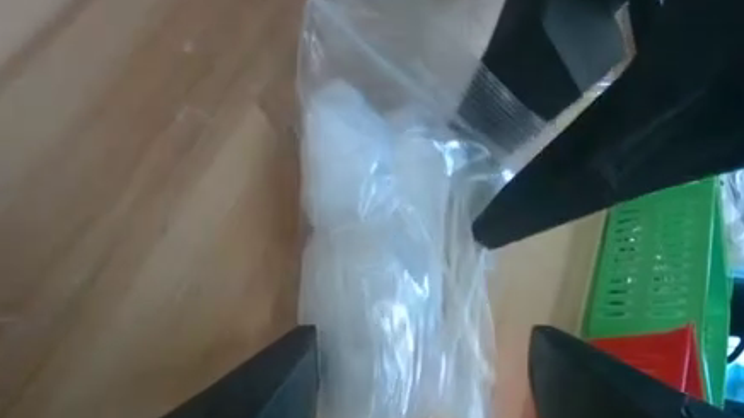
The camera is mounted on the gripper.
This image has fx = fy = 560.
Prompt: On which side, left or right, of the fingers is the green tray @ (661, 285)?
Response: Looks like right.

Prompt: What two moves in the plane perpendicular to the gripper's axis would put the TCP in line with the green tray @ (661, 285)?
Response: It's 13.0 centimetres to the right and 5.4 centimetres down.

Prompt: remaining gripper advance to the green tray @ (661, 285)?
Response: That'd be 16.0 centimetres.

